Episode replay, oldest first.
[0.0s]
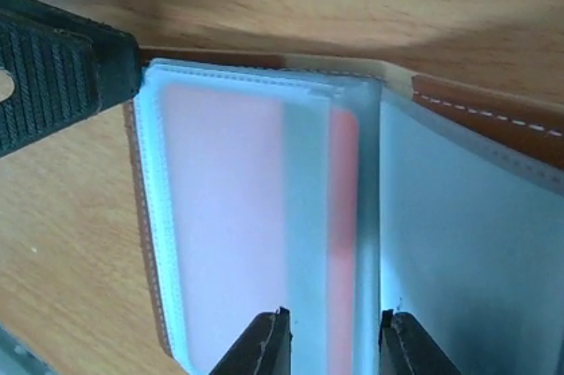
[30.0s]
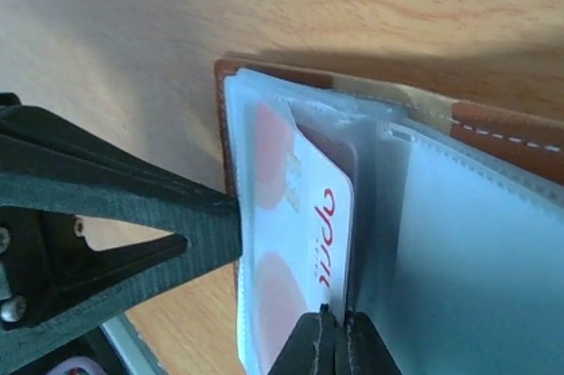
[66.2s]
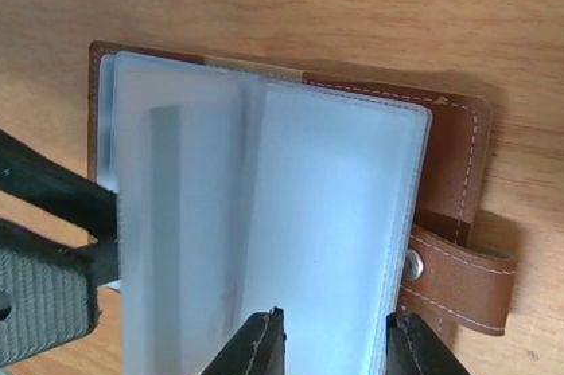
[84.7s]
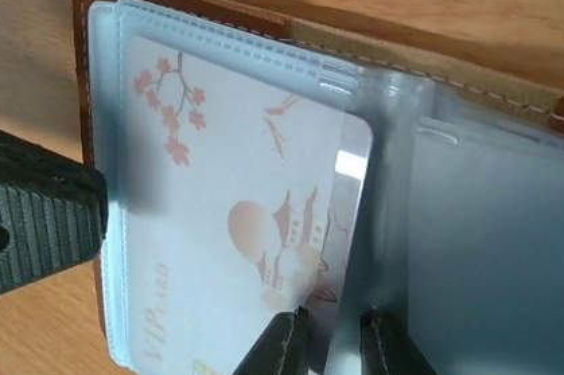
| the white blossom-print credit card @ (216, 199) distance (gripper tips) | 3.4 cm |
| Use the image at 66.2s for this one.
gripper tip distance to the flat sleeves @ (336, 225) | 5.7 cm |
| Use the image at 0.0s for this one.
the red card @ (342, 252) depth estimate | 11.3 cm |
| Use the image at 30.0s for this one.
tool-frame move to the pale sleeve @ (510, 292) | 2.6 cm to the right / 1.8 cm up / 0.8 cm back |
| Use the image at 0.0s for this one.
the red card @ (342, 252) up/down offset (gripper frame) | 0.4 cm up |
